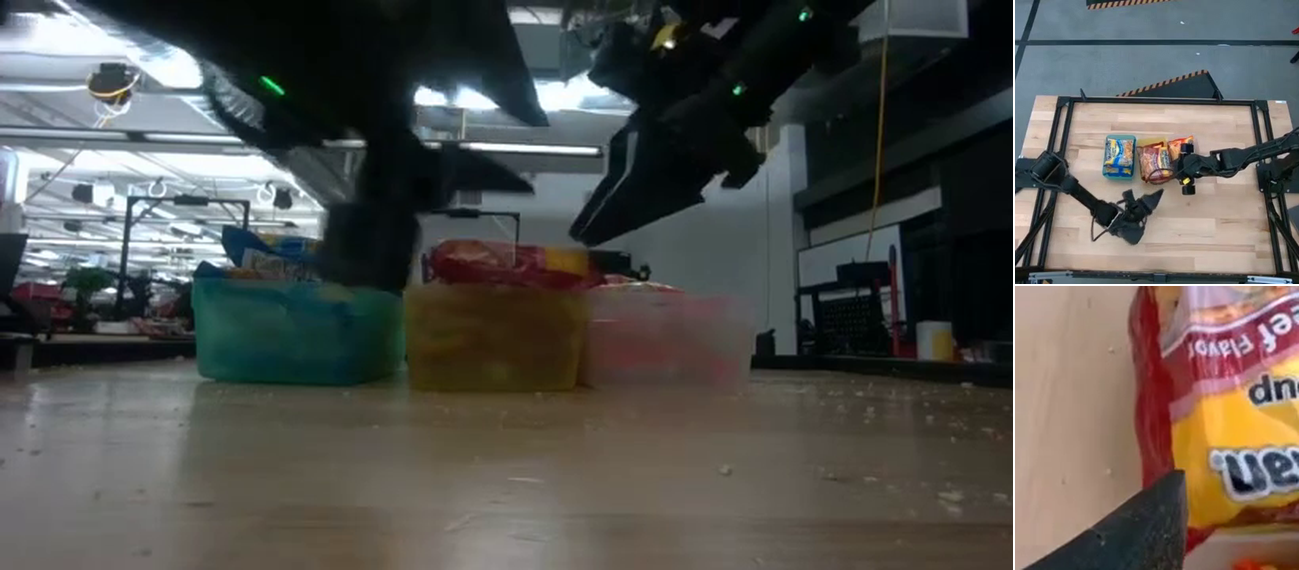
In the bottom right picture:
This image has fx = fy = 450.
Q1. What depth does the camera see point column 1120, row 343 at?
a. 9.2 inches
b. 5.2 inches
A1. a. 9.2 inches

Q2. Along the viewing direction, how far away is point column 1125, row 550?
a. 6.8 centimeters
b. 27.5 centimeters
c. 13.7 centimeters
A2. a. 6.8 centimeters

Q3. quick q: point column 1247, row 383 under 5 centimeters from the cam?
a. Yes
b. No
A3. b. No

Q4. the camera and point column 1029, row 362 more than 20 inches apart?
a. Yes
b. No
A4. b. No

